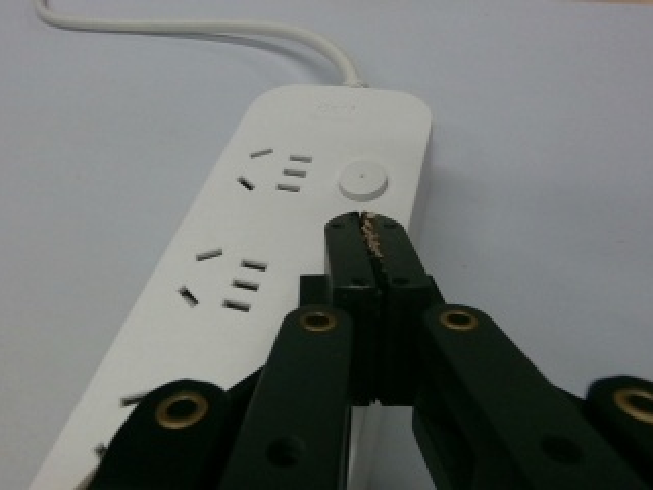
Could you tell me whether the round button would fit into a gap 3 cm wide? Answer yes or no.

yes

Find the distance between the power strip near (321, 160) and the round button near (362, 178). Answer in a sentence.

I get 1.7 cm.

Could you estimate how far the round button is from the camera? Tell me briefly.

About 13.2 cm from the camera.

